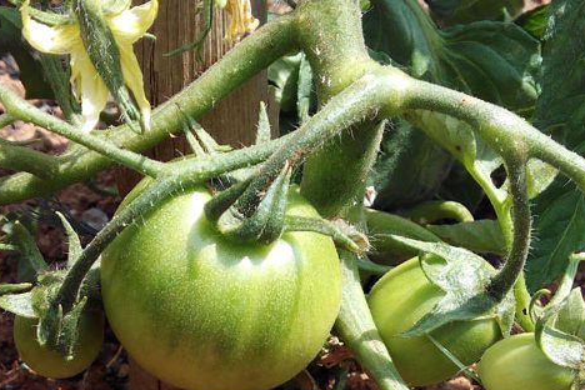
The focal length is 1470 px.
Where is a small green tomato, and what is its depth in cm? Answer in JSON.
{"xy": [413, 306], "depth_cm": 41.8}
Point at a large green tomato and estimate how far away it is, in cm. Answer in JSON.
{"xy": [219, 299], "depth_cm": 36.9}
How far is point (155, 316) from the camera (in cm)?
37.4
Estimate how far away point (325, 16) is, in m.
0.414
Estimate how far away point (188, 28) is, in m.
0.436
